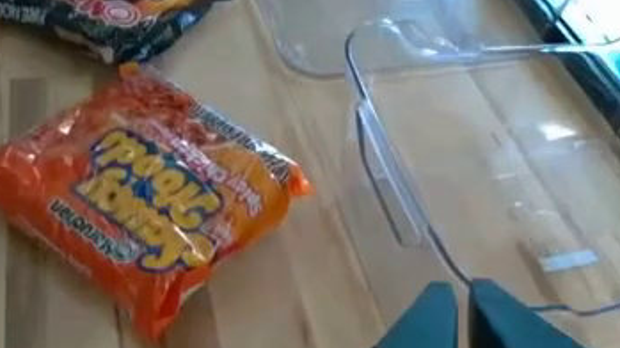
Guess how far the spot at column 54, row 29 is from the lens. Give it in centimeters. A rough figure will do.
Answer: The depth is 39 centimeters.
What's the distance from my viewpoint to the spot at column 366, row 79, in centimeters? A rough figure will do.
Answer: 43 centimeters from the camera.
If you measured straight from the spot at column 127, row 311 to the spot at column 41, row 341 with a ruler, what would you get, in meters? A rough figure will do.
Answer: That's roughly 0.04 meters.
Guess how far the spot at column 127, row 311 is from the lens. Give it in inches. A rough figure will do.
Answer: It's roughly 11 inches from the lens.
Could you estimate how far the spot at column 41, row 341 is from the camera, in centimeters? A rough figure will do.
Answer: Around 28 centimeters.
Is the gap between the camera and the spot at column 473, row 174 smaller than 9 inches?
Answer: Nope
